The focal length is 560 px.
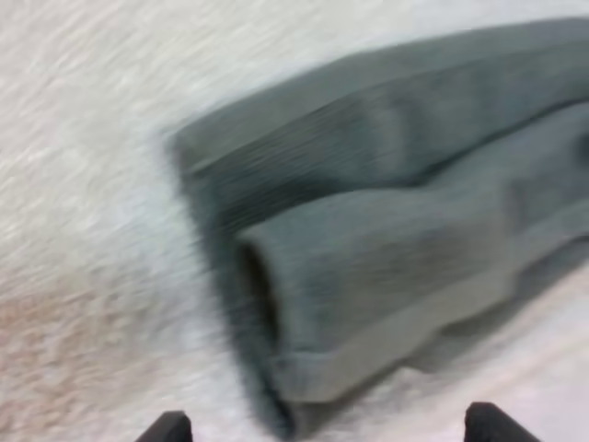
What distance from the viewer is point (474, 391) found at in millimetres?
260

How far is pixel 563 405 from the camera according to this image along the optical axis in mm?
306
